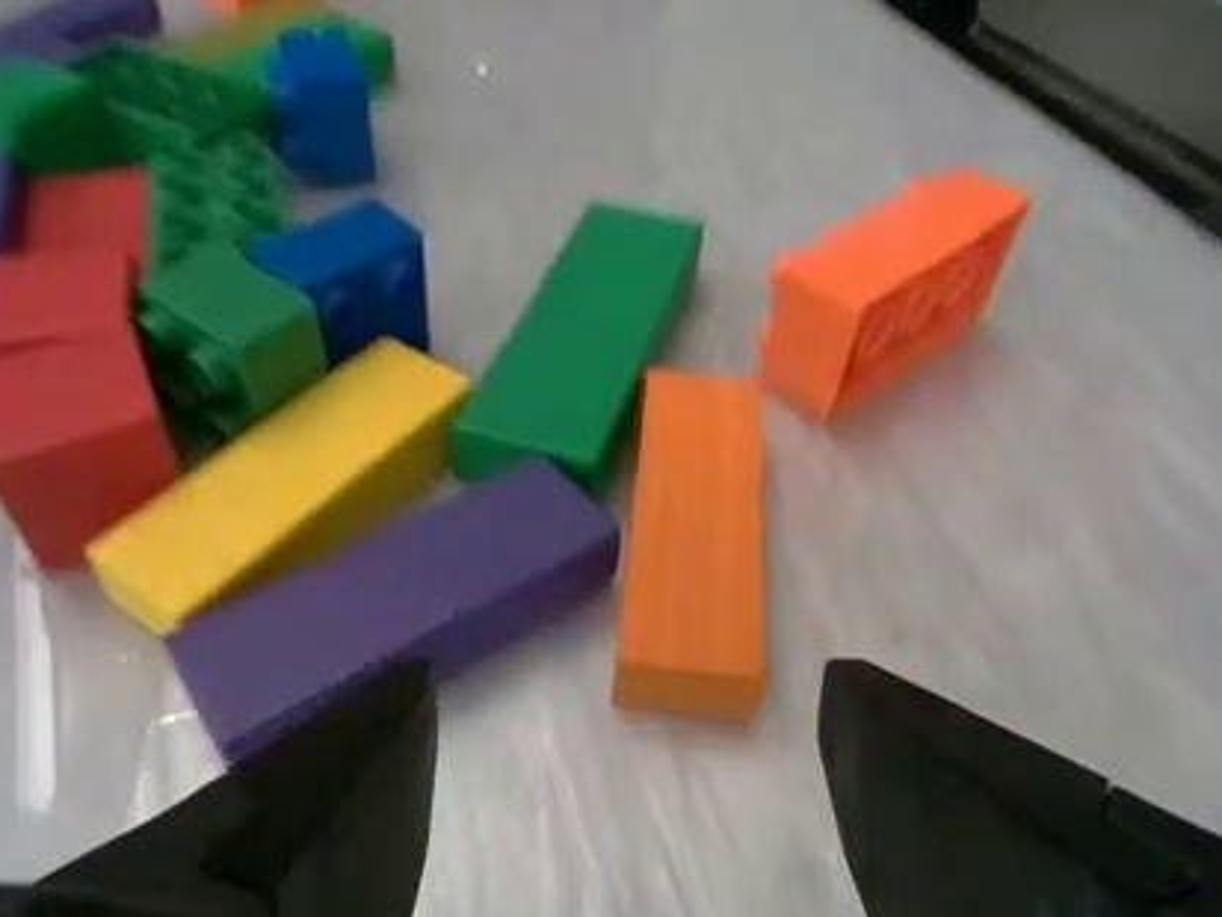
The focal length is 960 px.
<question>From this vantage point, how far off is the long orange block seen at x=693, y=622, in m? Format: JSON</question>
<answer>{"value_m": 0.157}</answer>
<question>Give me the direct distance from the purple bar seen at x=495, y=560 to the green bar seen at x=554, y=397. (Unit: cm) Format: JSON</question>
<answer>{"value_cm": 4.4}</answer>
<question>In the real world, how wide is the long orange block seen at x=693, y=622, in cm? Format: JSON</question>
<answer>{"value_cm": 2.4}</answer>
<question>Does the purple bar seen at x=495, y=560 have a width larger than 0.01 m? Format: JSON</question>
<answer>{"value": true}</answer>
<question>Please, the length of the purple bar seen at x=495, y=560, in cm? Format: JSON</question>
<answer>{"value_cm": 7.6}</answer>
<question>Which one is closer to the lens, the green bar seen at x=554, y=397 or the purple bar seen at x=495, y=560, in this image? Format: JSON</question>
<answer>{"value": "purple bar"}</answer>
